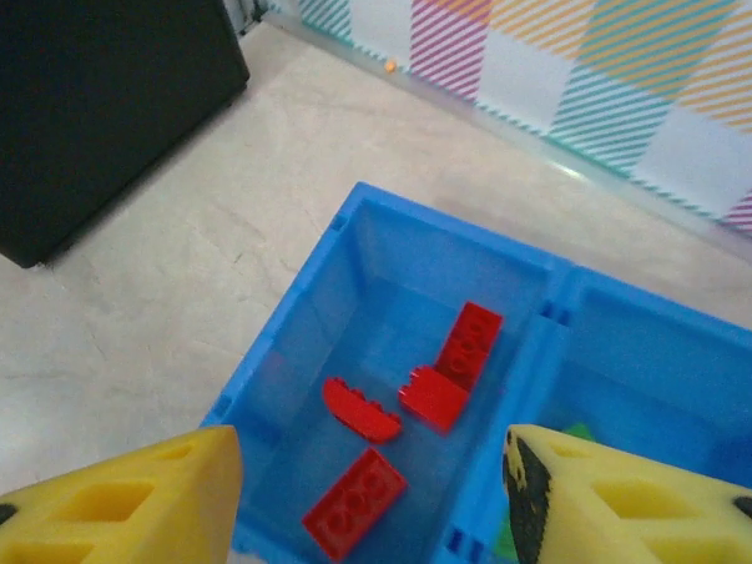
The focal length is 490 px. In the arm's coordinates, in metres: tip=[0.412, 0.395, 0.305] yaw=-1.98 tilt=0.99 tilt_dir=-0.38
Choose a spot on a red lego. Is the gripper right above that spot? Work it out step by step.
Red lego: pixel (359, 498)
Spot straight below the gripper: (389, 524)
Gap right in the picture ≈ -0.019 m
Gap up in the picture ≈ 0.013 m
Picture right, in the arm's axes = (cos(yaw), sin(yaw)) = (cos(-1.98), sin(-1.98)) = (-0.398, -0.917)
Picture up, in the arm's axes = (-sin(yaw), cos(yaw)) = (0.917, -0.398)
Move = gap right · picture right + gap up · picture up = -0.019 · (-0.398, -0.917) + 0.013 · (0.917, -0.398) = (0.019, 0.012) m
New position = tip + move = (0.412, 0.395) + (0.019, 0.012) = (0.431, 0.407) m
Distance to move = √(0.019² + 0.012²) = 0.022 m
Lined up (within 0.02 m)? 0.022 ≥ 0.02, so no
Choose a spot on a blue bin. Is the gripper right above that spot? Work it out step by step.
Blue bin: pixel (666, 382)
Spot straight below the gripper: (389, 524)
Gap right in the picture ≈ 0.194 m
Gap up in the picture ≈ 0.083 m
Picture right, in the arm's axes = (cos(yaw), sin(yaw)) = (cos(-1.98), sin(-1.98)) = (-0.398, -0.917)
Picture up, in the arm's axes = (-sin(yaw), cos(yaw)) = (0.917, -0.398)
Move = gap right · picture right + gap up · picture up = 0.194 · (-0.398, -0.917) + 0.083 · (0.917, -0.398) = (-0.001, -0.211) m
New position = tip + move = (0.412, 0.395) + (-0.001, -0.211) = (0.411, 0.184) m
Distance to move = √((-0.001)² + (-0.211)²) = 0.211 m
Lined up (within 0.02 m)? 0.211 ≥ 0.02, so no
